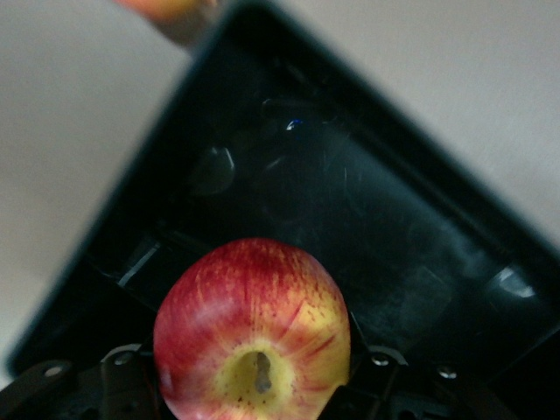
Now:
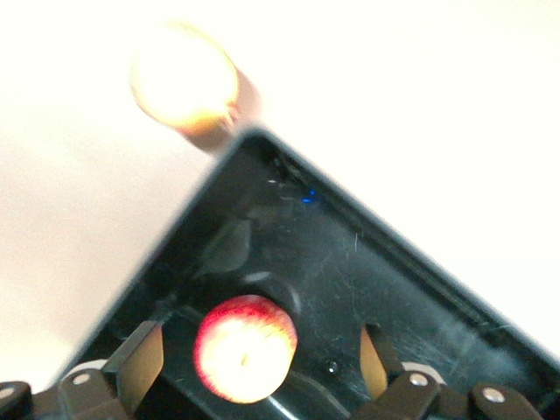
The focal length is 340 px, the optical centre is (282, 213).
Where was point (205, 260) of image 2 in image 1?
[189, 185]
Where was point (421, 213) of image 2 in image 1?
[451, 125]
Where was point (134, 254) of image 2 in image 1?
[103, 179]
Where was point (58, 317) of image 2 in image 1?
[24, 252]
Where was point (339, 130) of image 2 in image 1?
[357, 15]
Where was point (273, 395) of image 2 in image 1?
hidden
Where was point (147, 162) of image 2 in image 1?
[105, 60]
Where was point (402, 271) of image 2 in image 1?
[421, 195]
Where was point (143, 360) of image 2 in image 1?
on the gripper
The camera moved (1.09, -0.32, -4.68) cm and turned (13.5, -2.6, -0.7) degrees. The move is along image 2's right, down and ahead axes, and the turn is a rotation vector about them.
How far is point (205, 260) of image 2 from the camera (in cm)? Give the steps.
Same point in image 1: (189, 185)
Lens distortion: small
With the camera's turn undone = (189, 185) rotated by (-13.5, 2.6, 0.7) degrees = (205, 264)
Disparity in y = 264 - 260 = 4 px, too small to triangulate
Depth ≈ 29.5 cm
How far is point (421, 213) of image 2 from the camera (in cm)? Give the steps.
Same point in image 1: (451, 125)
Lens distortion: small
With the camera's turn undone = (451, 125) rotated by (-13.5, 2.6, 0.7) degrees = (466, 208)
Disparity in x = 466 - 421 = 45 px
Pixels from centre = 466 - 282 = 184 px
Depth = (focal length · move right - pixels from centre · move ahead) / disparity = (340 · 1.09 - 184 · (-4.68)) / 45 = (370.6 - (-861.12)) / 45 = 1231.72 / 45 = 27.4 cm
